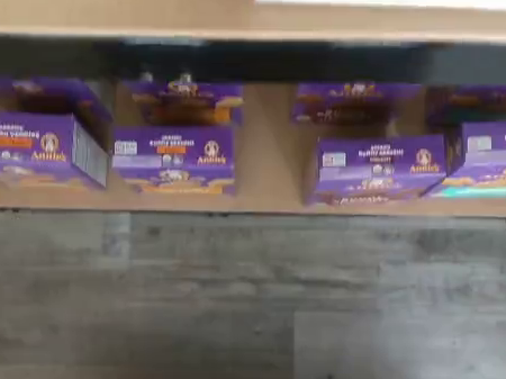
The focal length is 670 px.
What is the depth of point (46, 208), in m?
0.973
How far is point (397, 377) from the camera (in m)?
0.973
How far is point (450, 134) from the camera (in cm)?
78.1
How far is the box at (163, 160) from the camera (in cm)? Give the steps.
Physical size ≈ 13.5 cm
Endpoints: (113, 160), (233, 160)
Size in pixels = 233 - 113 = 120 px
Distance = focal length * physical size / size in pixels = 670 * 13.5 / 120 = 75.4 cm
